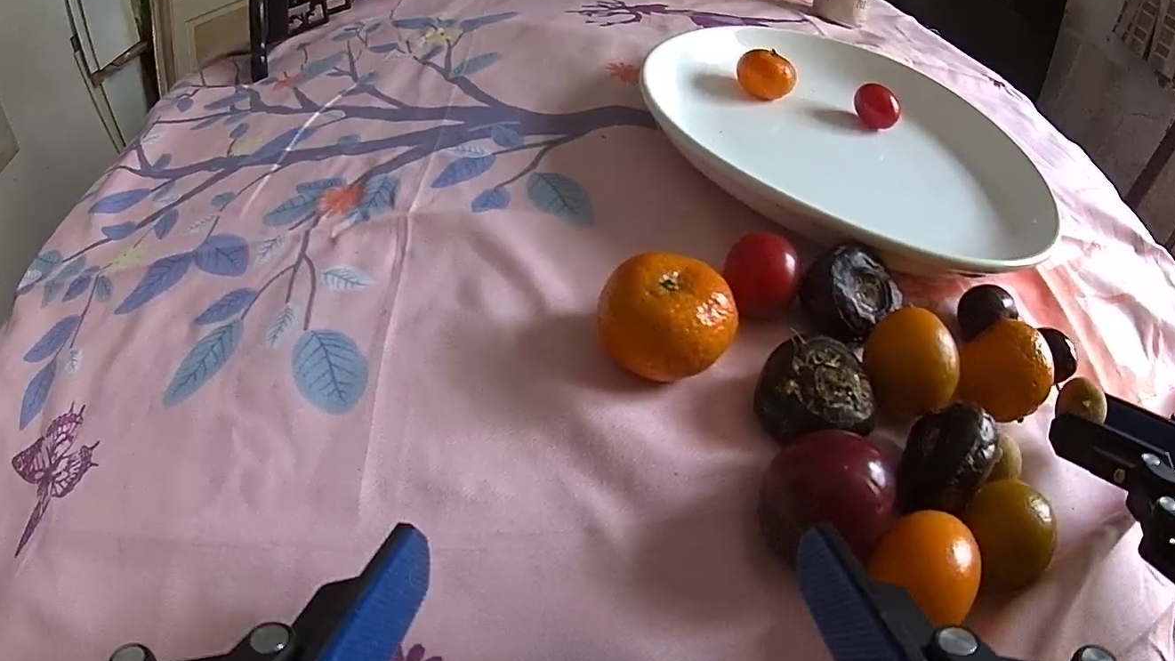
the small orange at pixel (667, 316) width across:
4.5 cm.
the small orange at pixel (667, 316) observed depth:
16.4 cm.
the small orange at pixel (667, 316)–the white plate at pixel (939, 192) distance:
22.1 cm.
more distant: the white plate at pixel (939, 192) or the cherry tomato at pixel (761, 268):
The white plate.
